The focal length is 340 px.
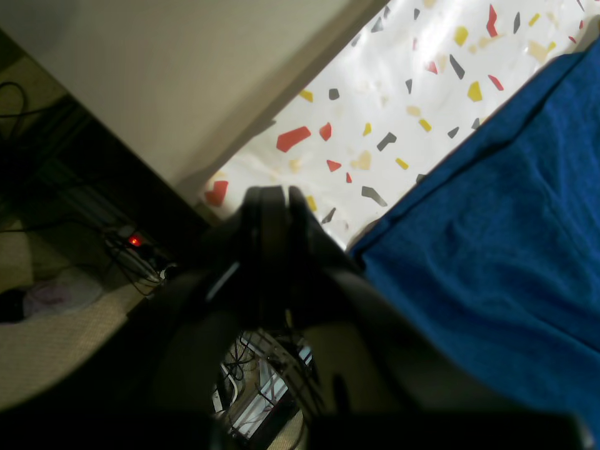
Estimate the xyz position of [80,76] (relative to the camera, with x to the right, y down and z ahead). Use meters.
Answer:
(-0.114, -0.077, 0.167)

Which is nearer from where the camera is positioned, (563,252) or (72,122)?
(563,252)

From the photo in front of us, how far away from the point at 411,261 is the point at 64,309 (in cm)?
83.4

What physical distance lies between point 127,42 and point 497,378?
309 millimetres

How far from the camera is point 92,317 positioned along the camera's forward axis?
0.789 metres

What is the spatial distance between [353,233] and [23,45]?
203 mm

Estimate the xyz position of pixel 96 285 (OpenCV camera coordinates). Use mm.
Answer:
(-497, 147, 784)

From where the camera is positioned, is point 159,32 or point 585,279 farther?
point 585,279

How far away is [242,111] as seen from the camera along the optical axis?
0.634 ft

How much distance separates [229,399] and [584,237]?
0.891 metres

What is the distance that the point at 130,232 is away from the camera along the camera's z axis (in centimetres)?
79.5

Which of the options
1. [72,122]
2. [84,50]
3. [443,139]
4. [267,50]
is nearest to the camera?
[84,50]

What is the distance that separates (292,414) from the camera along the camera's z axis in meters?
0.939

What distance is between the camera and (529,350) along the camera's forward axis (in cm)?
24.6

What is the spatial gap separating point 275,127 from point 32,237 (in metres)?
0.867

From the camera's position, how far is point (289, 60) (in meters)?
0.202

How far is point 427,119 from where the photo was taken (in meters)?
0.228

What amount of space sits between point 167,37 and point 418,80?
15.4 centimetres

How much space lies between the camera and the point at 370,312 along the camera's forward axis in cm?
6.8

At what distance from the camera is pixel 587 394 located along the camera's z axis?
26.3cm

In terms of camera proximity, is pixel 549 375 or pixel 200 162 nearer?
pixel 200 162

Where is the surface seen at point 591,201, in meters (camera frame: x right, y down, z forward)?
(0.212, -0.017, 0.265)

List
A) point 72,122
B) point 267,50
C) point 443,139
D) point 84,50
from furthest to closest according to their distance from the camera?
1. point 72,122
2. point 443,139
3. point 267,50
4. point 84,50
